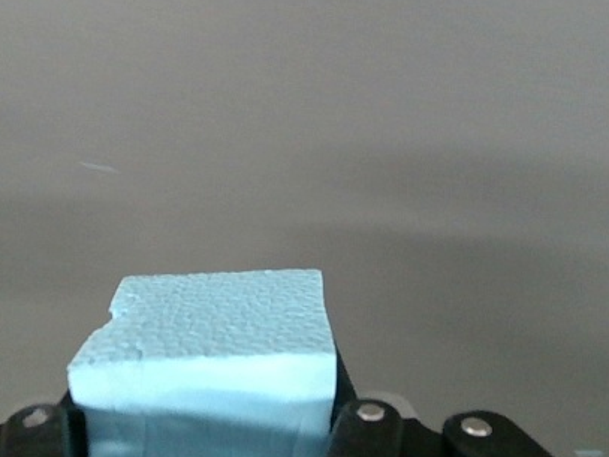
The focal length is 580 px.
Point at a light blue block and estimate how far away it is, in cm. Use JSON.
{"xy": [204, 388], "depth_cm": 12.2}
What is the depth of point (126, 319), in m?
0.14
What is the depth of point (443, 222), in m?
0.38
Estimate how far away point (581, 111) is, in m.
0.36
